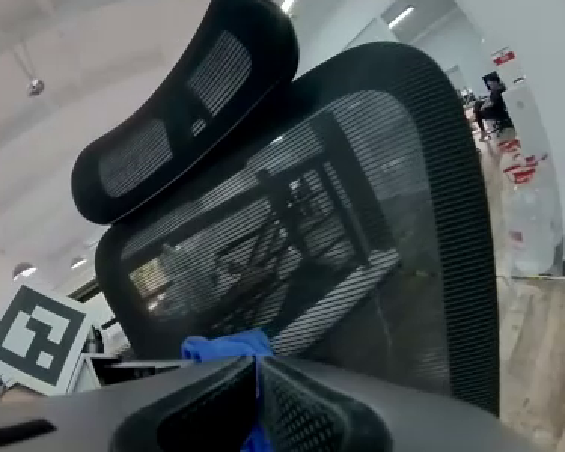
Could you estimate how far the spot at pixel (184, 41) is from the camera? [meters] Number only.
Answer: 2.294
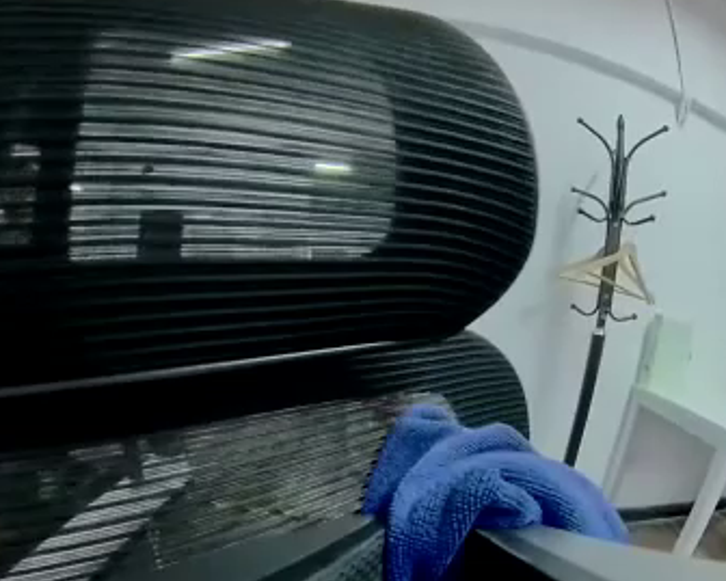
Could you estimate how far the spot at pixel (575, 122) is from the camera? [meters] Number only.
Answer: 1.142
